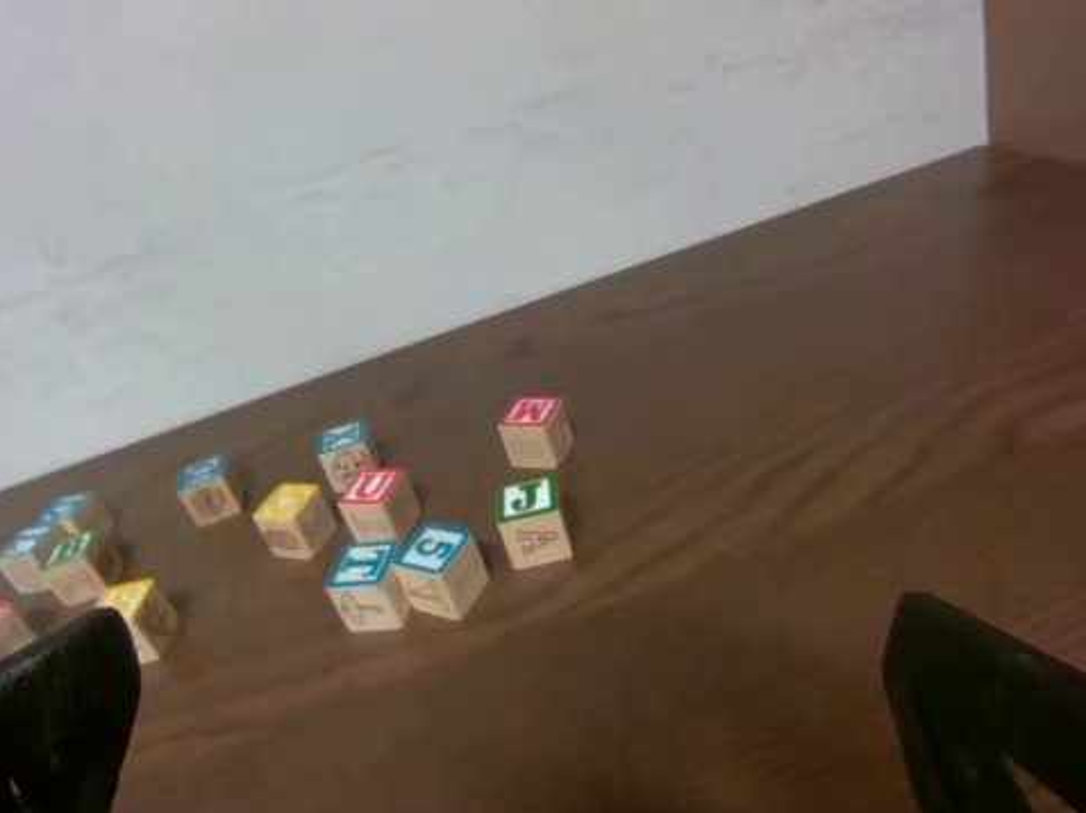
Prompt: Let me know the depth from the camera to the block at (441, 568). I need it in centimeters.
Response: 32.8 cm or so.

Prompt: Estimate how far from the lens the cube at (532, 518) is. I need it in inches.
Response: About 13.5 in from the camera.

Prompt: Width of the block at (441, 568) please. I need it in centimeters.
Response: Roughly 4.1 cm.

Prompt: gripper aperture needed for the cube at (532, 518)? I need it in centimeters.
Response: About 3.0 cm, judging by the image.

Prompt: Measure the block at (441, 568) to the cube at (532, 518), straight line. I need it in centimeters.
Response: I get 4.8 cm.

